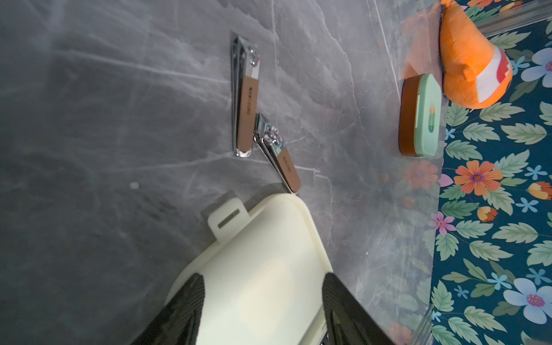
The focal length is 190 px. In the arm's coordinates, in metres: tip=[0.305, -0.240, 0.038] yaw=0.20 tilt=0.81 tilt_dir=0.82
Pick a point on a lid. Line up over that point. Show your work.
Lid: at (262, 253)
Going straight down, the gripper lands at: (242, 265)
Offset right in the picture ≈ 0.015 m
Offset up in the picture ≈ 0.002 m
Picture right, in the arm's axes = (cos(yaw), sin(yaw)) = (cos(0.20), sin(0.20)) = (0.980, 0.199)
Picture up, in the arm's axes = (-sin(yaw), cos(yaw)) = (-0.199, 0.980)
Move = offset right * picture right + offset up * picture up = 0.015 * (0.980, 0.199) + 0.002 * (-0.199, 0.980) = (0.014, 0.005) m
Goal = tip + move = (0.305, -0.240) + (0.014, 0.005) = (0.319, -0.235) m
Length of the move = sqrt(0.014^2 + 0.005^2) = 0.015 m
Lined up before the move (within 0.02 m)? 0.015 < 0.02, so yes
